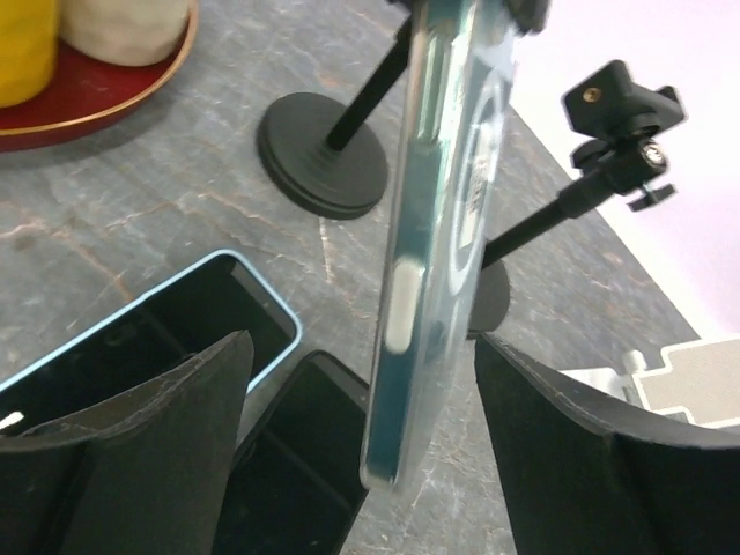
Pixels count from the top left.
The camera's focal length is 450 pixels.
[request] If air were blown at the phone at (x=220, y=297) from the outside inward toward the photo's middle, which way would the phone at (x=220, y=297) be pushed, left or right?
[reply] right
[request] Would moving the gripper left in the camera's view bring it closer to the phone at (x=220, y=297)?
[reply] yes
